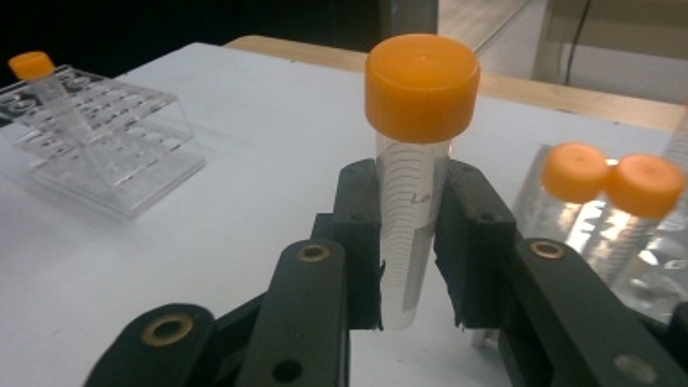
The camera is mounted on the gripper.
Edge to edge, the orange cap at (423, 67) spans 1.8 centimetres.
